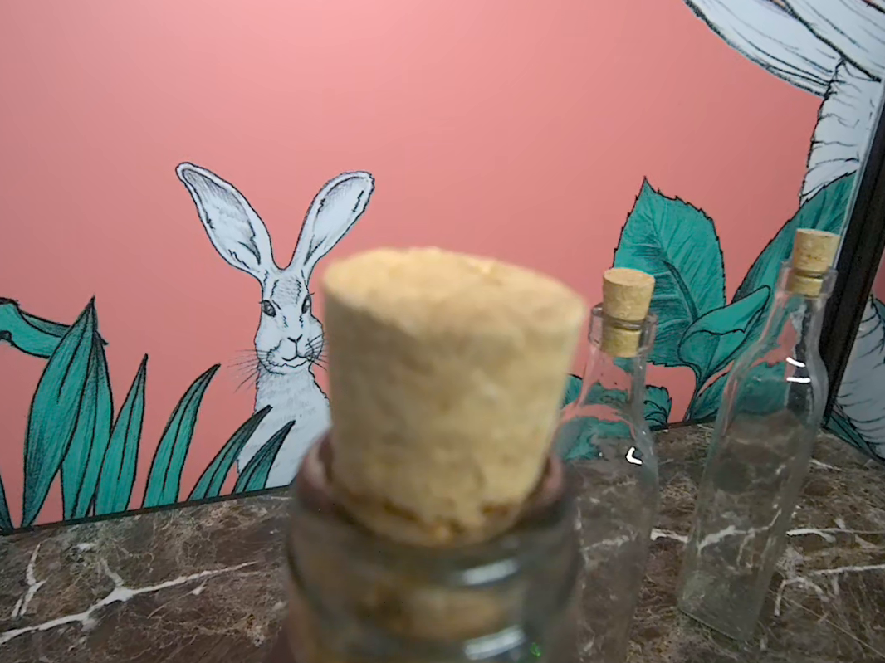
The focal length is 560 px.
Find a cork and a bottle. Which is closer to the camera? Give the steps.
Cork: pixel (624, 285), depth ≈ 25.2 cm
Bottle: pixel (774, 396), depth ≈ 34.8 cm
Comparison: 25.2 < 34.8
Closer: cork
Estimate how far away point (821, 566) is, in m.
0.469
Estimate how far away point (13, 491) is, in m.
0.502
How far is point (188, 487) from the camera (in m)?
0.549
